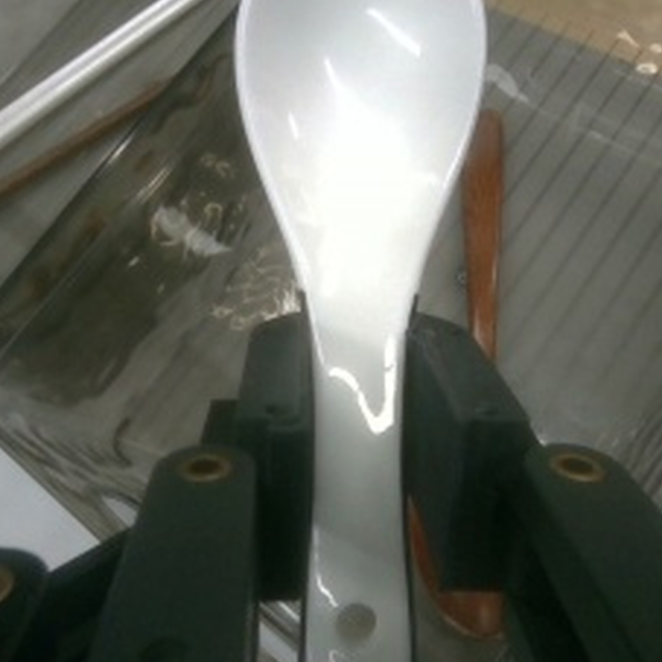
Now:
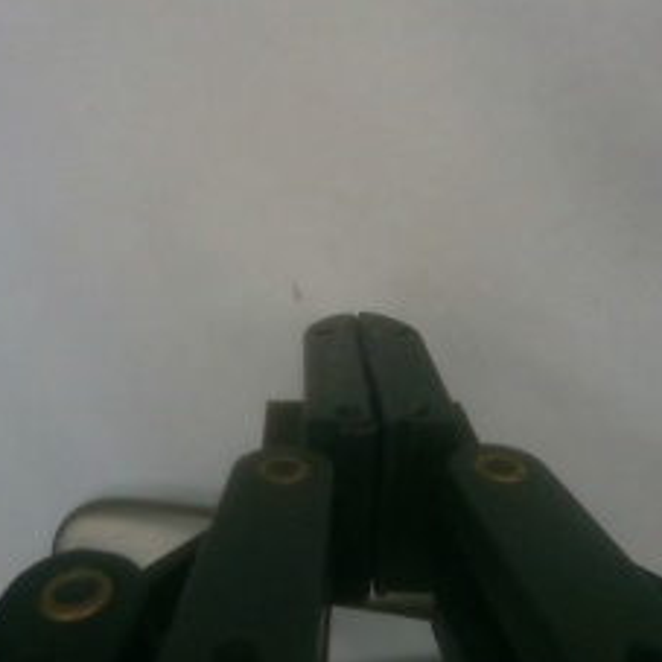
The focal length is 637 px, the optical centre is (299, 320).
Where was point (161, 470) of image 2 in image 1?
out of view
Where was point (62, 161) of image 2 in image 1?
out of view
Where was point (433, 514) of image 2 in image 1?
on the gripper
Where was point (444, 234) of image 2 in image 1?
out of view
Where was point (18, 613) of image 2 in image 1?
on the gripper
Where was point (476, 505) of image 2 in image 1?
on the gripper
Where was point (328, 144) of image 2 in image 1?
out of view
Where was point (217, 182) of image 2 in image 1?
out of view
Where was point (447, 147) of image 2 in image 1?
out of view
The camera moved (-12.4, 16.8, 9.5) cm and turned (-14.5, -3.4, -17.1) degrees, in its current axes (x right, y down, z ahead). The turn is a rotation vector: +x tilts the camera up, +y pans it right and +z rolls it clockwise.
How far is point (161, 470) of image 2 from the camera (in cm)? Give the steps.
In image 1: out of view, so can't triangulate
Depth ≈ 13.1 cm
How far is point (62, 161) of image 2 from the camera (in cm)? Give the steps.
In image 1: out of view, so can't triangulate
Depth ≈ 14.5 cm
